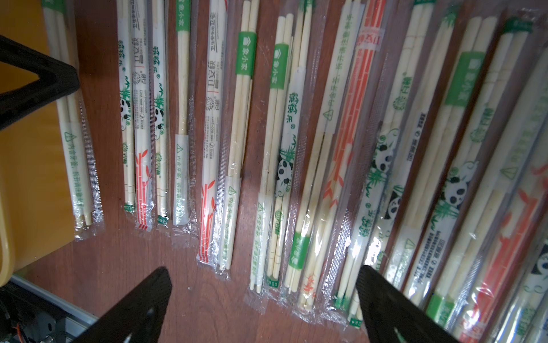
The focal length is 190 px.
Query: What distance is the spot at pixel (187, 107) from the camera at? A rough figure will do. Answer in a sentence.
Result: In this image, the depth of the spot at pixel (187, 107) is roughly 155 mm.
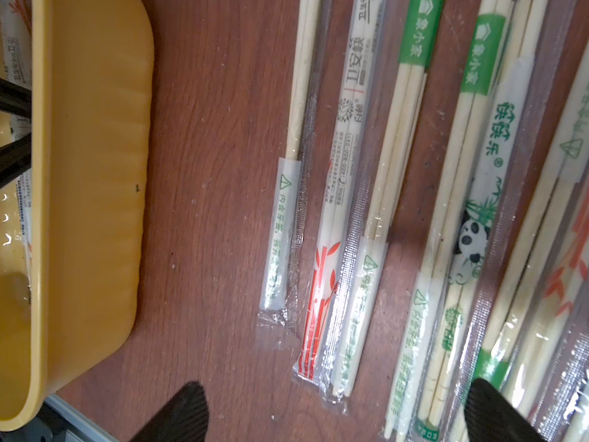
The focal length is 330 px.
Query: What distance is the spot at pixel (206, 19) from the camera at? A rough figure will do. Answer in a sentence.
Result: In this image, the depth of the spot at pixel (206, 19) is roughly 176 mm.
